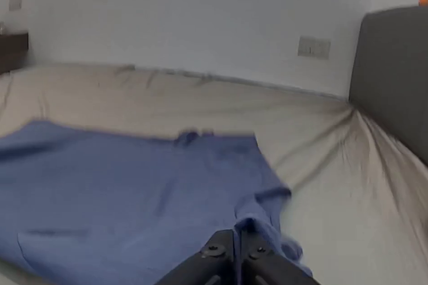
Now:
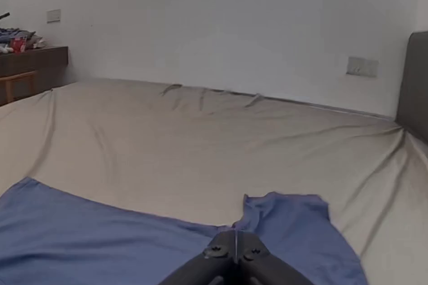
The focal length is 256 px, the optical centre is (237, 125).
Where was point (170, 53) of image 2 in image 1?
[125, 36]
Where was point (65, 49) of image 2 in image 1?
[26, 35]
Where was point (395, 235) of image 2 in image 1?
[317, 202]
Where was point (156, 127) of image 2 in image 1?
[100, 104]
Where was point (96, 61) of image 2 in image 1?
[55, 45]
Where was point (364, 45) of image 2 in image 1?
[315, 26]
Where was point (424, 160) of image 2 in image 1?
[367, 135]
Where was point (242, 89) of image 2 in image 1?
[194, 70]
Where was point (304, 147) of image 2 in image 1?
[242, 121]
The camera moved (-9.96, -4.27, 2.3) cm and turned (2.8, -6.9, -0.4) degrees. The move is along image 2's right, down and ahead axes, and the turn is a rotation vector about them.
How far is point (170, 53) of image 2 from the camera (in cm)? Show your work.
In image 1: (125, 36)
Lens distortion: too large to triangulate
Depth by eye ≈ 147.5 cm
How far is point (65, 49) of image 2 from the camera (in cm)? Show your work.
In image 1: (26, 35)
Lens distortion: too large to triangulate
Depth by eye ≈ 160.2 cm
